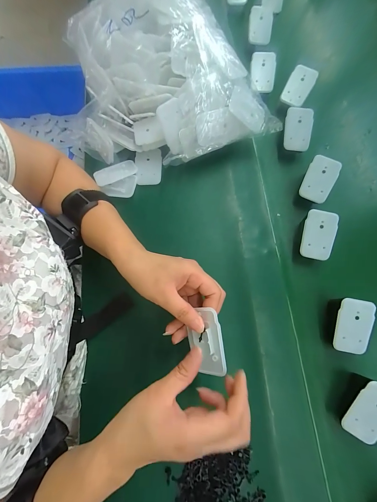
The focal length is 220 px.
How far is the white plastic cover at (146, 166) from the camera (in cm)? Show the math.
Edges: (148, 150), (148, 185)
Actual size ≈ 5.9 cm
Size in the image = 185 - 150 = 35 px
Depth = focal length × actual size / size in the image = 220 × 5.9 / 35 = 37.1 cm
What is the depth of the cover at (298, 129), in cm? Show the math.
Edges: (301, 107), (295, 151)
Actual size ≈ 7.3 cm
Size in the image = √((301 - 295)² + (151 - 107)²) = 44 px
Depth = focal length × actual size / size in the image = 220 × 7.3 / 44 = 36.5 cm
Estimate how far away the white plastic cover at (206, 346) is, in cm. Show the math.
Edges: (200, 307), (210, 375)
Actual size ≈ 7.3 cm
Size in the image = √((210 - 200)² + (375 - 307)²) = 69 px
Depth = focal length × actual size / size in the image = 220 × 7.3 / 69 = 23.3 cm
